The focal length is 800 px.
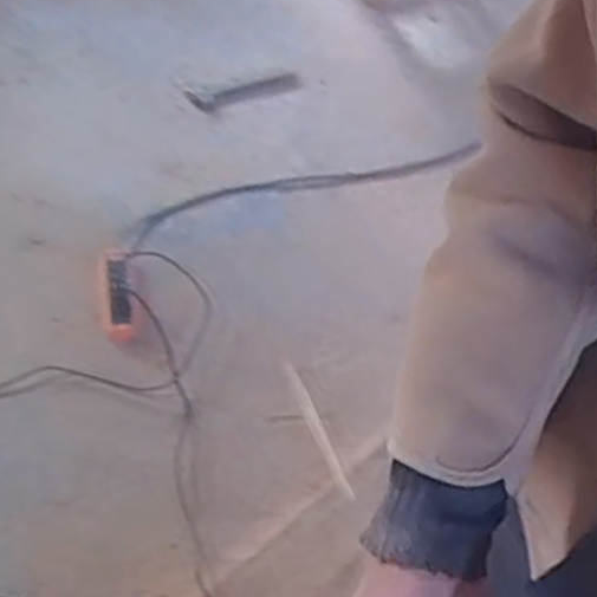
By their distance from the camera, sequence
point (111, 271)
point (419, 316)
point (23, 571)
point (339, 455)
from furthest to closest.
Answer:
point (111, 271) → point (339, 455) → point (23, 571) → point (419, 316)

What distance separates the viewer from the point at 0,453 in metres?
1.312

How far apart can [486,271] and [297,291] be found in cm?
124.2

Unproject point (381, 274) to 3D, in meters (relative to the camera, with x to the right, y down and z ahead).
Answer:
(0.172, -0.050, 1.676)

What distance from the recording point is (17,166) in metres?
1.689

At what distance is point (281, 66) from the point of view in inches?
82.20

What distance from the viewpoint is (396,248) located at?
1.711 m

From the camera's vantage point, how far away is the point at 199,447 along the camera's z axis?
1.363 metres

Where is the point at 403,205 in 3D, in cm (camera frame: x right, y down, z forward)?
(23.5, -21.0, 179.8)

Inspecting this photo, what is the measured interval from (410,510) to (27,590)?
1020 millimetres

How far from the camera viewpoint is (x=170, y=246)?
1.592 metres

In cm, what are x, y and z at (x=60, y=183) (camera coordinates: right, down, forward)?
(-51.3, -24.8, 168.7)

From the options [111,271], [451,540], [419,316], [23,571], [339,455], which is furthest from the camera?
[111,271]

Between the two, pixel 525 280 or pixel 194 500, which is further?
pixel 194 500

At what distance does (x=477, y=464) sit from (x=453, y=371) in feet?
0.138

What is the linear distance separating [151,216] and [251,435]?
0.577 meters

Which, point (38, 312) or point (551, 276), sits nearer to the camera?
point (551, 276)

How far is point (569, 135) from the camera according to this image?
0.341 metres

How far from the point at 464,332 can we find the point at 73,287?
1260 mm

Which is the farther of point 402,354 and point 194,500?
point 402,354

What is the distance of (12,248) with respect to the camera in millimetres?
1578

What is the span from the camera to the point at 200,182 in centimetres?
176.8

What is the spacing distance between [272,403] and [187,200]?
532 mm
